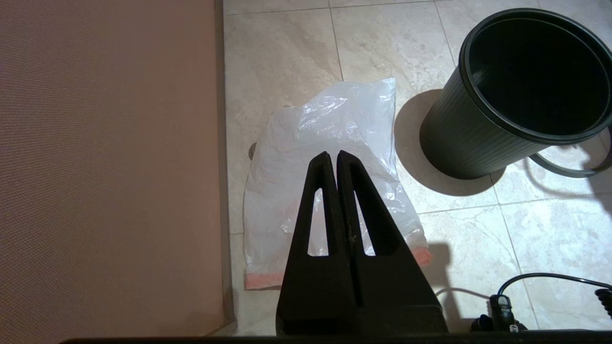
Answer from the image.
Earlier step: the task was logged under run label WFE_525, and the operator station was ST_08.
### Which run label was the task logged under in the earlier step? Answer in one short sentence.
The task was logged under run label WFE_525.

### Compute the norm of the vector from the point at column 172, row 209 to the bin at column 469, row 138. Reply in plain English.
Straight-line distance, the point at column 172, row 209 to the bin at column 469, row 138: 49.1 centimeters.

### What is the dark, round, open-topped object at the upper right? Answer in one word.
Bin

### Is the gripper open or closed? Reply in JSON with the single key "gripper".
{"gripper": "closed"}

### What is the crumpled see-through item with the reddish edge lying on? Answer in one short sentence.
It is lying on the tiled floor.

